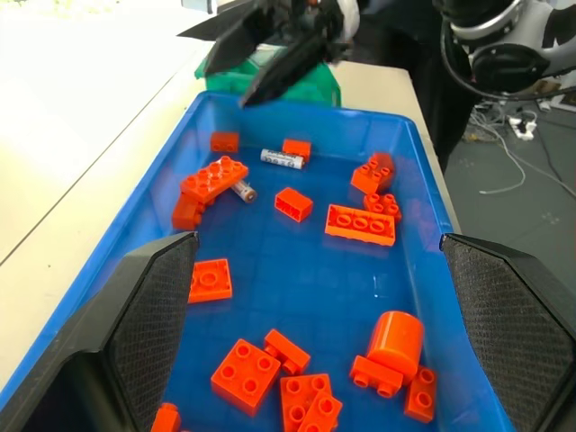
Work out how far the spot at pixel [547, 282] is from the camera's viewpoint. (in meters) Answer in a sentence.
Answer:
From the viewpoint of this photo, the spot at pixel [547, 282] is 0.068 meters away.
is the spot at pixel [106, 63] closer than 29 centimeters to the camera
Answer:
No
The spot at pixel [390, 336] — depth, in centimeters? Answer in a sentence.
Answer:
The depth of the spot at pixel [390, 336] is 21.9 centimeters.
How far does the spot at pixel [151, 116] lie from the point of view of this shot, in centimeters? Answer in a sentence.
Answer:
Along the camera's viewing axis, the spot at pixel [151, 116] is 45.1 centimeters out.
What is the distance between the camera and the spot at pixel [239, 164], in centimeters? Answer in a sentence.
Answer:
The z-distance from the camera to the spot at pixel [239, 164] is 33.8 centimeters.
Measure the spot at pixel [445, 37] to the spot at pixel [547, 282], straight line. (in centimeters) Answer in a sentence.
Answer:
The spot at pixel [445, 37] and the spot at pixel [547, 282] are 34.7 centimeters apart.
